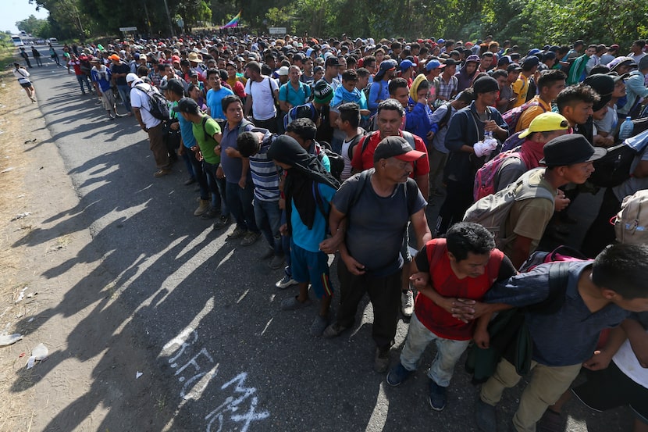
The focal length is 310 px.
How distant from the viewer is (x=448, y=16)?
910 inches

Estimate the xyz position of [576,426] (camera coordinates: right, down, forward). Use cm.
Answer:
(193, 161, 239)

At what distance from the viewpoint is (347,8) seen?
2697cm

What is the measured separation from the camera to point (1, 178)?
7273 mm

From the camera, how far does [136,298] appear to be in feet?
12.7

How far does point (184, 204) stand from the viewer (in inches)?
231

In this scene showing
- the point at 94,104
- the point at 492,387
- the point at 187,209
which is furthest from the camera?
the point at 94,104

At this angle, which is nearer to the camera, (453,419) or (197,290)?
(453,419)

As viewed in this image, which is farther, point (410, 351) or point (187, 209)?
point (187, 209)

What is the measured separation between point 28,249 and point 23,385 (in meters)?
2.84

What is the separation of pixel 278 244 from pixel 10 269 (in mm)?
3923

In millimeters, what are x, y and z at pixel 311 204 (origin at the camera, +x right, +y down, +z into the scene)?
(-110, -106, 2834)

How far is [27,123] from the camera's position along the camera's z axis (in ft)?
37.8

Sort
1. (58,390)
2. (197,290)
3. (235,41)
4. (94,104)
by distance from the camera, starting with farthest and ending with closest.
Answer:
(235,41) > (94,104) > (197,290) > (58,390)

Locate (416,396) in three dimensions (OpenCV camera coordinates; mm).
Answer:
(779, 1519, 2627)

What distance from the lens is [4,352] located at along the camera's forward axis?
10.8ft

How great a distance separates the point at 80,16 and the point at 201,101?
62785 millimetres

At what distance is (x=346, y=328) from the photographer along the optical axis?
318 centimetres

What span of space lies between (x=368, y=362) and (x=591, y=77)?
4332 mm

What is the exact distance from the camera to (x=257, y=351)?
10.1ft

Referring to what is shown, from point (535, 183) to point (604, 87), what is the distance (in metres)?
2.66

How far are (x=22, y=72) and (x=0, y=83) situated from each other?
34.4 ft

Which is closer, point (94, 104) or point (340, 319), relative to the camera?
point (340, 319)
